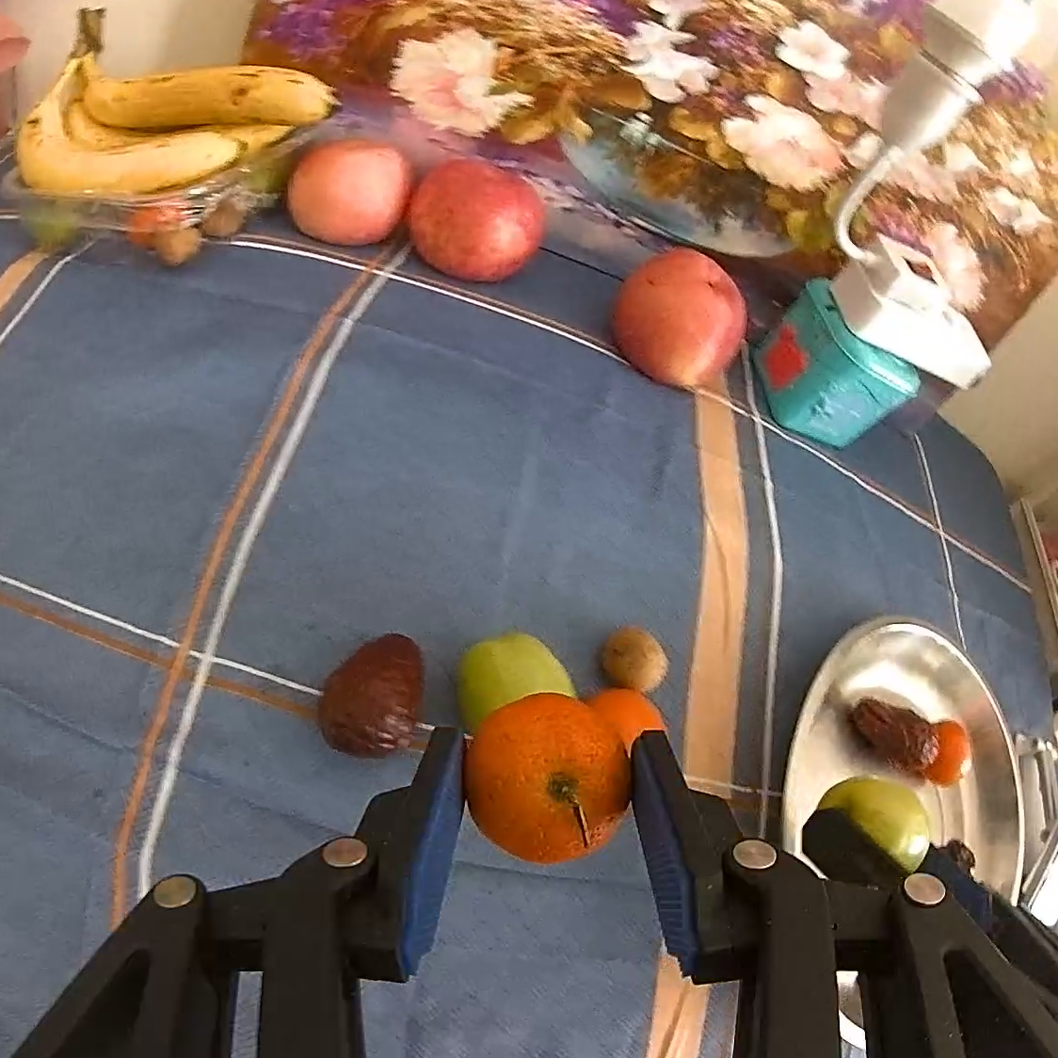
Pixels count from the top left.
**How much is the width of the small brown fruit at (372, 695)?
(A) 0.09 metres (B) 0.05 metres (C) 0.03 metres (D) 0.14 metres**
(C) 0.03 metres

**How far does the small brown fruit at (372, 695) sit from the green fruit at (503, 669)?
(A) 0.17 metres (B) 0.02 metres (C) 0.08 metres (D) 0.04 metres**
(D) 0.04 metres

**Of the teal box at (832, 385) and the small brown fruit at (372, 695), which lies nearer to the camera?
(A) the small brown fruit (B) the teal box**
(A) the small brown fruit

